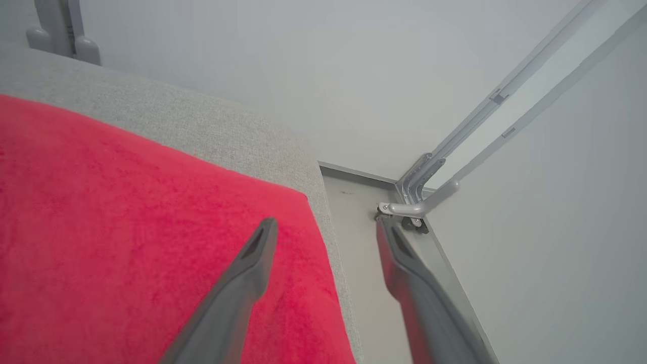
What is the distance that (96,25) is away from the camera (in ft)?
1.44

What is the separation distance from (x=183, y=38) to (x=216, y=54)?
0.07 m

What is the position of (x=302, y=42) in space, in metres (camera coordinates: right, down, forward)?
(-0.042, -0.337, 0.527)

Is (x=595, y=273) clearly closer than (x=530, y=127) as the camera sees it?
Yes

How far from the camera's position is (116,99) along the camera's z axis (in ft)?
0.80

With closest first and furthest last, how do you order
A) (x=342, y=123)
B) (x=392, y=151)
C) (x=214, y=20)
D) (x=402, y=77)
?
1. (x=214, y=20)
2. (x=402, y=77)
3. (x=342, y=123)
4. (x=392, y=151)

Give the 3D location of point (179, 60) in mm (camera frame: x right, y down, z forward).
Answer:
(-297, -292, 512)

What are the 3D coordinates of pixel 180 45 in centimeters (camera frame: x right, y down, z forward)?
(-28.3, -31.2, 49.1)

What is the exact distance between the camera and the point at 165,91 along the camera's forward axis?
0.29m

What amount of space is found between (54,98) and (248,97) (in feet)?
1.41

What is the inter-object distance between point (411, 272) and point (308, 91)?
0.62m

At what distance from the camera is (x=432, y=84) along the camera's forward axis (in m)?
0.62

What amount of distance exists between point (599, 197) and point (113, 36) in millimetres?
918

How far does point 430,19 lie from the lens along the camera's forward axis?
1.698 ft

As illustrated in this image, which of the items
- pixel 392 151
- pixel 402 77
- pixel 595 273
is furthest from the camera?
pixel 392 151

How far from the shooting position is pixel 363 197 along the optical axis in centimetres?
85.1

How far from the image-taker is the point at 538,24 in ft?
1.69

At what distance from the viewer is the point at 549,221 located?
45.5cm

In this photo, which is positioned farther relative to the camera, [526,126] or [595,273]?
[526,126]

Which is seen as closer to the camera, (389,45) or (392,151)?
(389,45)

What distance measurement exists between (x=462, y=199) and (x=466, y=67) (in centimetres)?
32.5

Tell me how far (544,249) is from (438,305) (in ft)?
1.81

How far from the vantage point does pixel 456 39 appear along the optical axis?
0.54 meters
